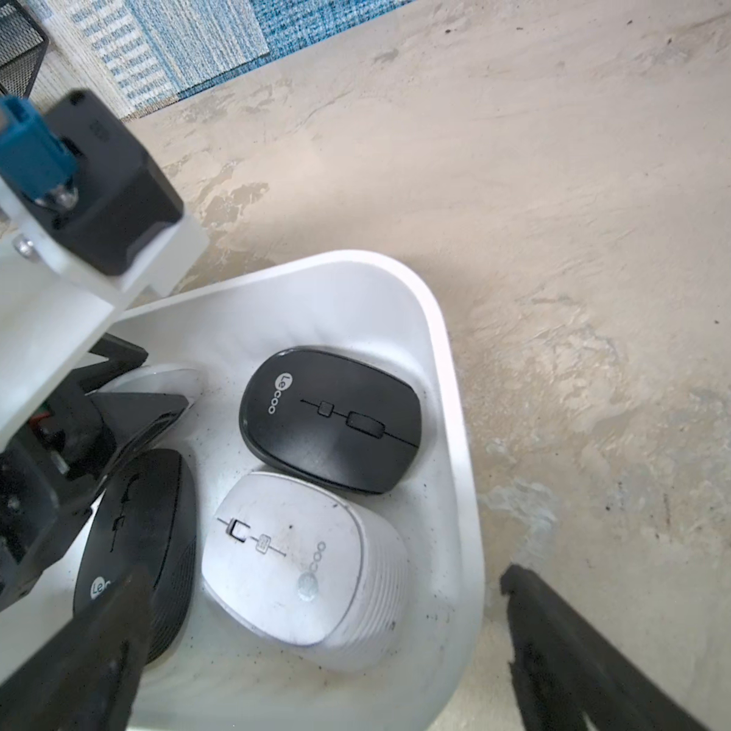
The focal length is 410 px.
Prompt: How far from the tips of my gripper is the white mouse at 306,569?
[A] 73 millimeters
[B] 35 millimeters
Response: [A]

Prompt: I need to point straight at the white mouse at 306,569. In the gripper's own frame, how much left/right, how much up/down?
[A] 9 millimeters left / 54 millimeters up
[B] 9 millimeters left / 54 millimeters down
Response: [B]

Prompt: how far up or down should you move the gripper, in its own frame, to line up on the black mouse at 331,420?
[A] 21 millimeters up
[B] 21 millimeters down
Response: [B]

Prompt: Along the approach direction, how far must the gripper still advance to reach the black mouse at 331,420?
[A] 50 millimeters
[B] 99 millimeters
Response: [B]

